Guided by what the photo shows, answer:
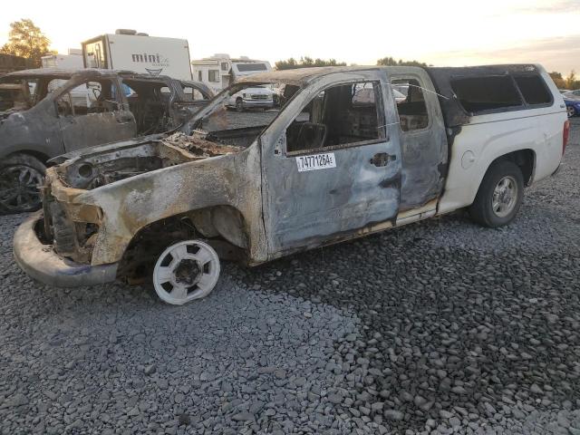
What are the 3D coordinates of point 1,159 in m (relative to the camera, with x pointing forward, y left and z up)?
(5.59, 3.52, 0.71)

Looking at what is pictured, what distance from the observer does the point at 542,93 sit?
209 inches

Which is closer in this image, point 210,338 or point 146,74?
point 210,338

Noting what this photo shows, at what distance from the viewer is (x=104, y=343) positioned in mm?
3094

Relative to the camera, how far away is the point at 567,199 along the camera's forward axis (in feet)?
20.7

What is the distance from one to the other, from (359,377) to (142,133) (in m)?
5.90

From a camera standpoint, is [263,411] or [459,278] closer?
[263,411]

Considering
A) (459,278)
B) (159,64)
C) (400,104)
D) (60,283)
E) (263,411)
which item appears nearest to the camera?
(263,411)

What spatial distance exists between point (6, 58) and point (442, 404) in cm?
2040

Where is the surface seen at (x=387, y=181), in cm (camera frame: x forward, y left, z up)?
(405, -86, 32)

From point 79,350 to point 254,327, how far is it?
45.8 inches

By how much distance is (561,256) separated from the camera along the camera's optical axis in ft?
14.4

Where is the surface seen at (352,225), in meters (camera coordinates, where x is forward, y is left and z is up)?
(4.00, -0.55, -0.07)

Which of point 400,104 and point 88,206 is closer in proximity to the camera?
point 88,206

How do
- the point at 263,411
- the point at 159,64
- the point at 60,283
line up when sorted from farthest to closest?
1. the point at 159,64
2. the point at 60,283
3. the point at 263,411

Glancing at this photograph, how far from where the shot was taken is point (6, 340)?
315 cm

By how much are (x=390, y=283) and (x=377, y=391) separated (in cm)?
138

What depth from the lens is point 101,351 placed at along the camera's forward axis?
301cm

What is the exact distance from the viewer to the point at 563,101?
18.0ft

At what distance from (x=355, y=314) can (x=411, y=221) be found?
4.56 ft

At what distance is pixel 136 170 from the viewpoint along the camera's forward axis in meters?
4.38

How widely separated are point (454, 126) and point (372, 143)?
42.1 inches

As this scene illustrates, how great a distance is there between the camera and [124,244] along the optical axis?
317 centimetres
